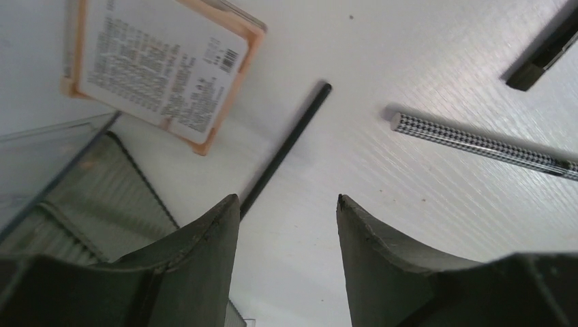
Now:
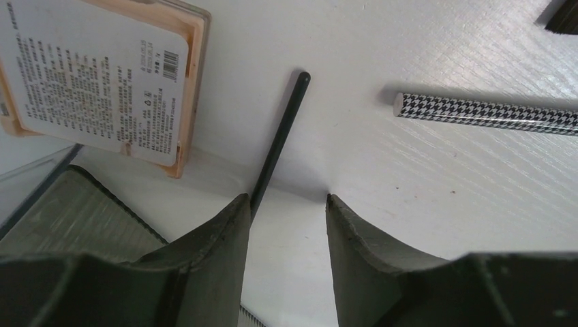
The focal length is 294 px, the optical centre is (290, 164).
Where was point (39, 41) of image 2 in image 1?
[125, 23]
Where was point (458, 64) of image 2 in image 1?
[443, 98]
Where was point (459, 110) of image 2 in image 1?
[439, 133]
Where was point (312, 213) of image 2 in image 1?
[305, 202]
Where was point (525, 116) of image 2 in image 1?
[485, 144]
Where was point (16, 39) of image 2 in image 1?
[106, 17]
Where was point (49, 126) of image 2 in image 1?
[103, 92]
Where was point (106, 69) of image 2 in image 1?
[174, 55]
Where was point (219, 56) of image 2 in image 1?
[264, 60]
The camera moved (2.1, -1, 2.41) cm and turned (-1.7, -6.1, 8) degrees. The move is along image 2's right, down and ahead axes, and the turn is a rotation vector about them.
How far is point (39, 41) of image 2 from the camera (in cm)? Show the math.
Match in image 1: (125, 23)
Lens distortion: small
Without the rotation = (125, 23) rotated by (1.7, 6.1, -8) degrees = (145, 42)
Disparity in x = 145 - 39 = 106 px
Pixels from centre = 145 - 290 = -145 px
Depth = (focal length * move right - pixels from centre * move ahead) / disparity = (294 * 2.1 - (-145) * 2.41) / 106 = (617.4 - (-349.45)) / 106 = 966.85 / 106 = 9.1 cm
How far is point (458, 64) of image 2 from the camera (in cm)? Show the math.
Match in image 1: (443, 98)
Lens distortion: small
Without the rotation = (443, 98) rotated by (1.7, 6.1, -8) degrees = (474, 60)
Disparity in x = 474 - 458 = 16 px
Pixels from centre = 474 - 290 = 184 px
Depth = (focal length * move right - pixels from centre * move ahead) / disparity = (294 * 2.1 - 184 * 2.41) / 16 = (617.4 - 443.44) / 16 = 173.96 / 16 = 10.9 cm
